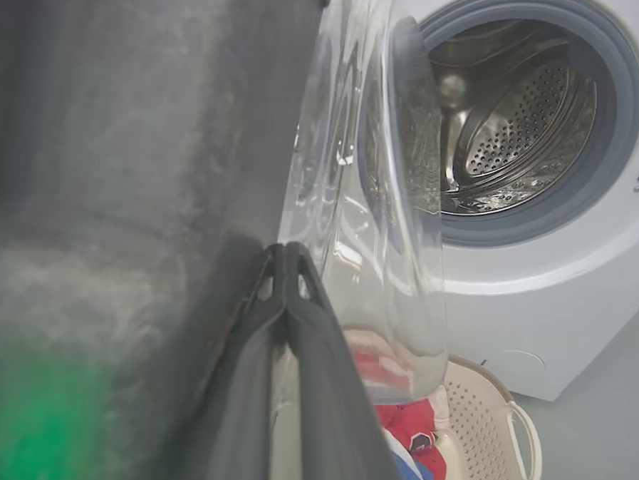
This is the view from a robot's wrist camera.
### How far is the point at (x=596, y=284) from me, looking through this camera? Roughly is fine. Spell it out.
Fifty-three centimetres

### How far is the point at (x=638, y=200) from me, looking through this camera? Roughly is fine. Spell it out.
Forty-seven centimetres

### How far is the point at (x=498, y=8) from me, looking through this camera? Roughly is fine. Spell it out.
Thirty-nine centimetres

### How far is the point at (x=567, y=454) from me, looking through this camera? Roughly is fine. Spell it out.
Sixty-four centimetres

